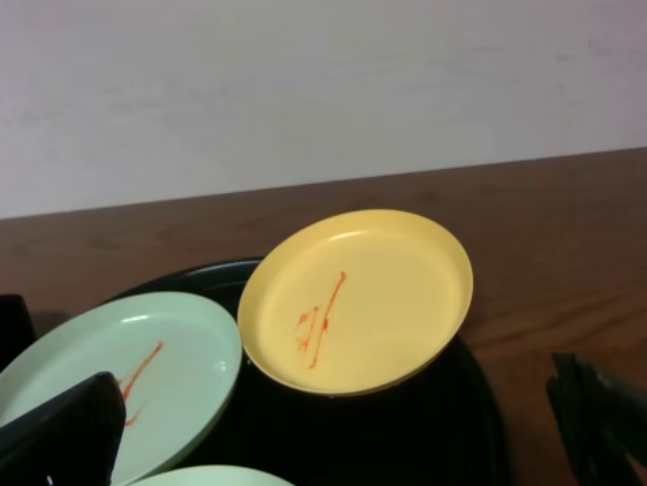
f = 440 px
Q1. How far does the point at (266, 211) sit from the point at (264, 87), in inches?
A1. 6.1 in

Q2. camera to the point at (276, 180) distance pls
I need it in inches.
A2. 23.9 in

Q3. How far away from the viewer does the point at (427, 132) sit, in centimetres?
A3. 57.4 cm

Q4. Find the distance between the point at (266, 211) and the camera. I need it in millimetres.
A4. 566 mm

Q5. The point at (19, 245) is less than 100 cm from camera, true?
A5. yes

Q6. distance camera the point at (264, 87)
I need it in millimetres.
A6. 541 mm

